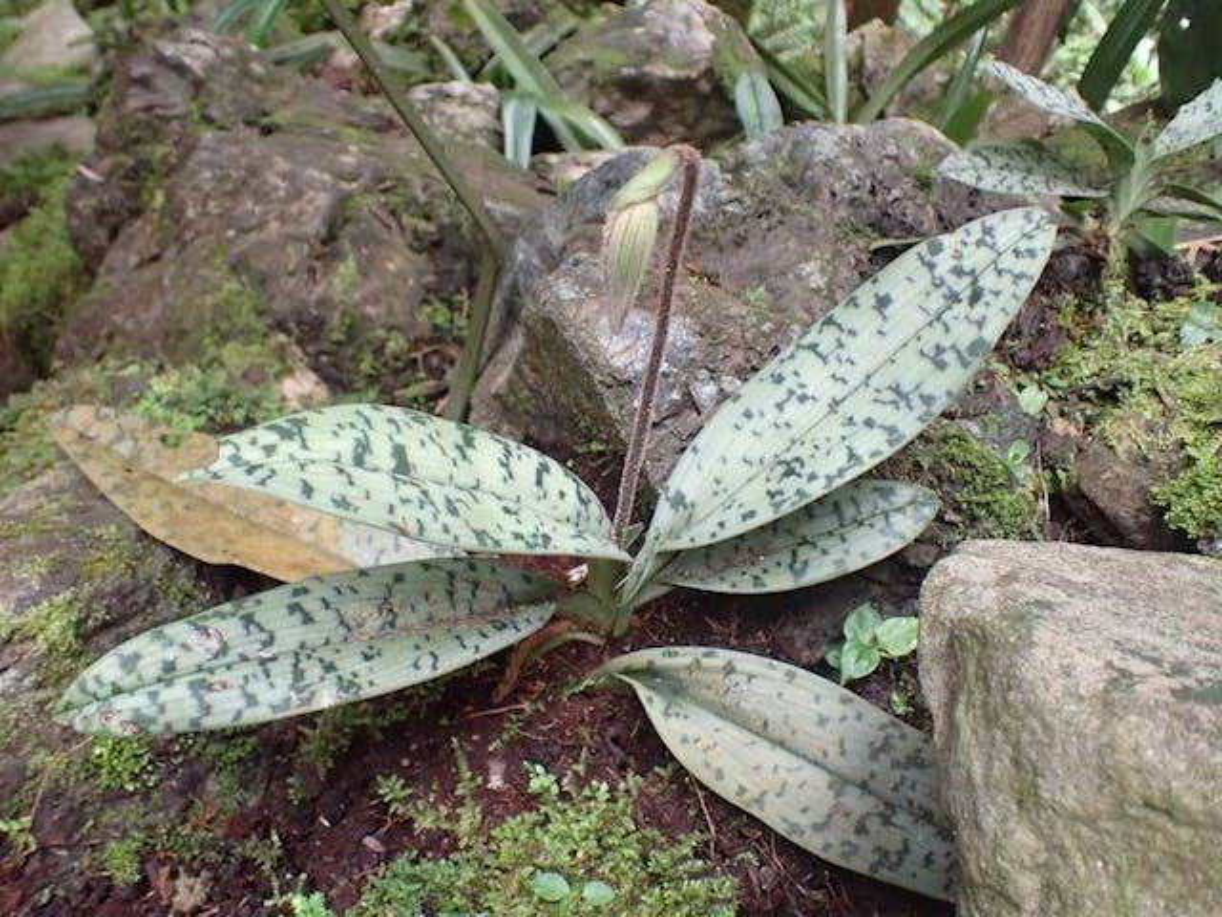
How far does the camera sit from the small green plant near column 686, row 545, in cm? 36.4 cm
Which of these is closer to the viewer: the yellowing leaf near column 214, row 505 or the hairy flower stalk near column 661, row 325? the hairy flower stalk
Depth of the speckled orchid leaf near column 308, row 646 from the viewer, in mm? 348 mm
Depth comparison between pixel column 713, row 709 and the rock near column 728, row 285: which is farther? the rock near column 728, row 285
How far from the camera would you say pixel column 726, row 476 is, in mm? 370 mm
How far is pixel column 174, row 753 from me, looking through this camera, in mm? 383 mm
